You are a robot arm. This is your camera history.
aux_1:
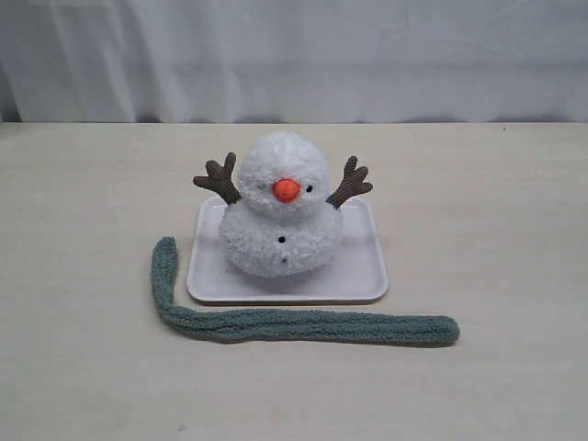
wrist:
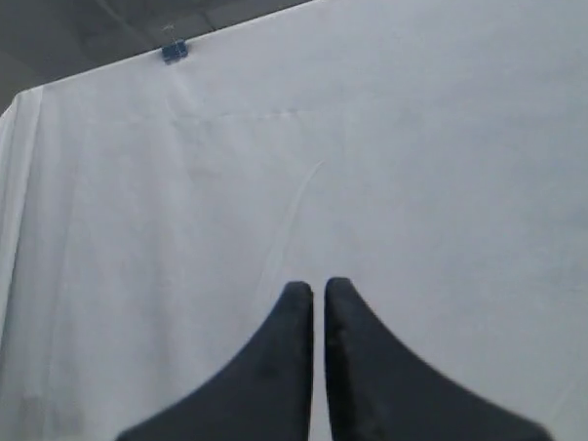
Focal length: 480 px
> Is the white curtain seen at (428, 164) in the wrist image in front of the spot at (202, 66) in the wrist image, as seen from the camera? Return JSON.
{"answer": true}
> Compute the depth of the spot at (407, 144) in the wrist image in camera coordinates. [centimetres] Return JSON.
{"answer_cm": 74.7}
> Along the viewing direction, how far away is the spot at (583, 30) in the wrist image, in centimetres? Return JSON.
{"answer_cm": 71.6}
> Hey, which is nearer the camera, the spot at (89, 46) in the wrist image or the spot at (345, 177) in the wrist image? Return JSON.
{"answer": "spot at (345, 177) in the wrist image"}
